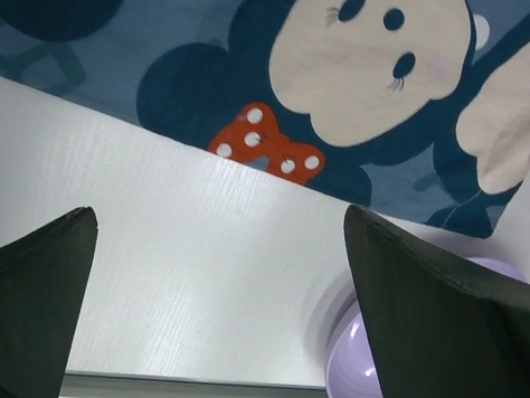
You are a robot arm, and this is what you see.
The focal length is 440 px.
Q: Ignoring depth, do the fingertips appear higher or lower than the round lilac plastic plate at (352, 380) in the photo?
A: Higher.
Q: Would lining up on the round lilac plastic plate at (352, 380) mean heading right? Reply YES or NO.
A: YES.
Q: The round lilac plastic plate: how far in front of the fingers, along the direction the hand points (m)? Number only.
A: 0.026
